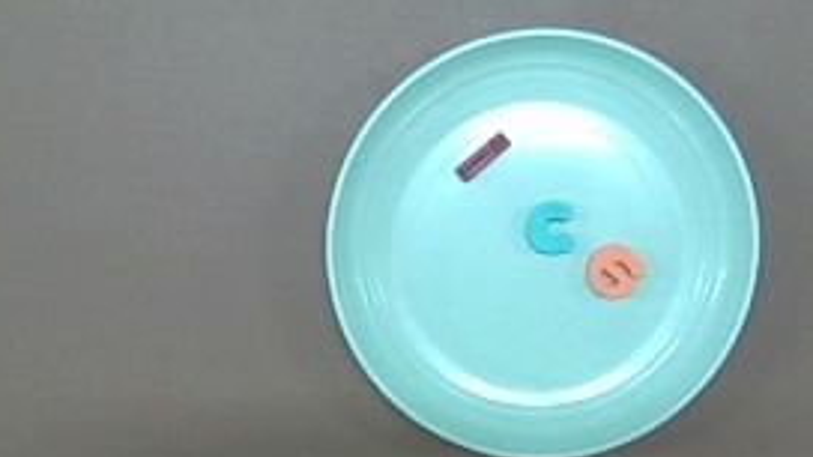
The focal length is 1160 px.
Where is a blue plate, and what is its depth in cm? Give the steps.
Location: (521, 350)
Opposite edges: (327, 244), (757, 244)
Span in pixels = 757 − 327 = 430 px
True span ≈ 19.6 cm
Distance = focal length × true span / span in pixels = 1160 × 19.6 / 430 = 52.9 cm
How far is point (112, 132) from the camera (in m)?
0.546
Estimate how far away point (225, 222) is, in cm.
55.3
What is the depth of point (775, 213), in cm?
54.7
